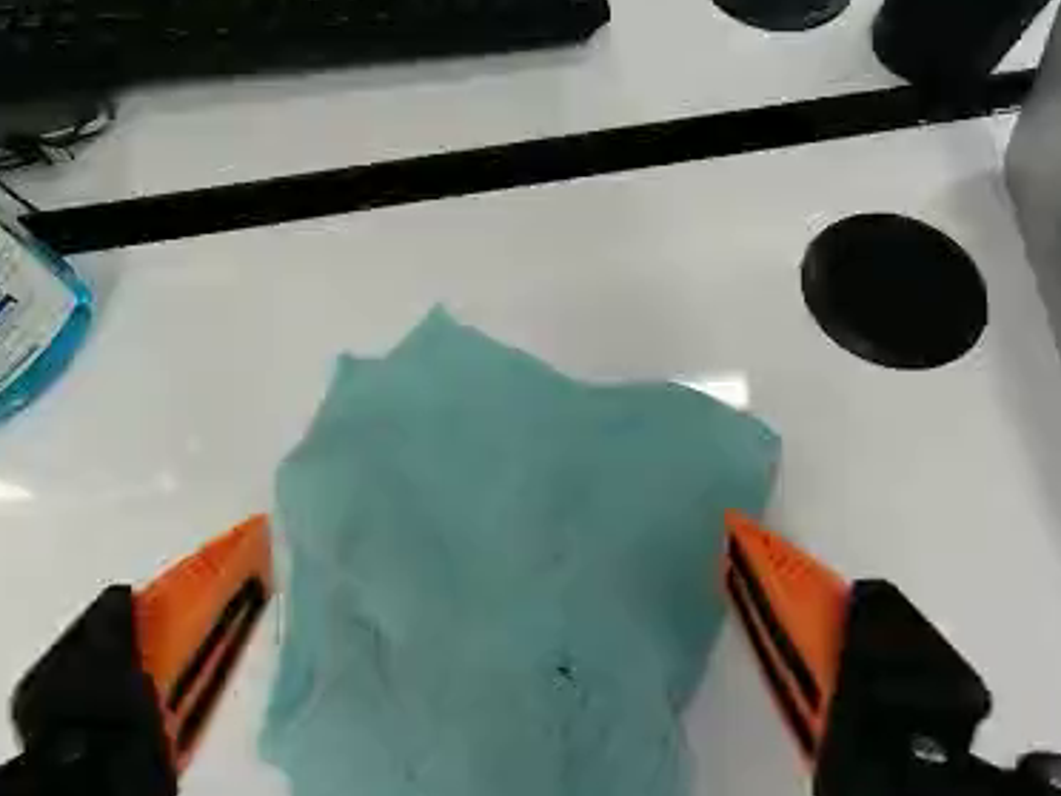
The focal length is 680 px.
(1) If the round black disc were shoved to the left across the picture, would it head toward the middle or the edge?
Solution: The middle.
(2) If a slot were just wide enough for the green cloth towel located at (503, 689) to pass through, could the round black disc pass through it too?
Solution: Yes.
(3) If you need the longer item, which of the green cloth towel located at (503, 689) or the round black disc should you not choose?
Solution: The round black disc.
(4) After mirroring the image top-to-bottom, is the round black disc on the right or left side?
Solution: Right.
